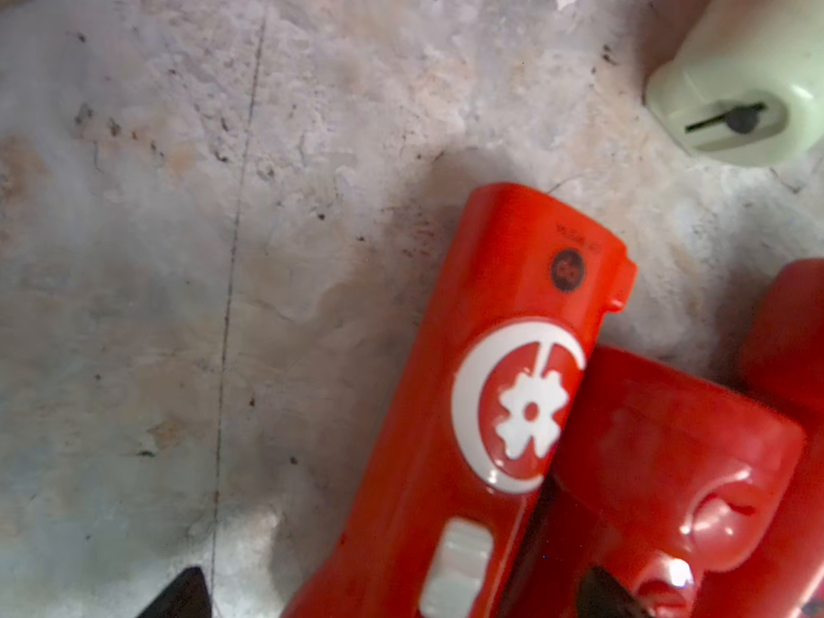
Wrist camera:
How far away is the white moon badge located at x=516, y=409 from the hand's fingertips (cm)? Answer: 4.1cm
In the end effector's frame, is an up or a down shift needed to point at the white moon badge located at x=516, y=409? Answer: up
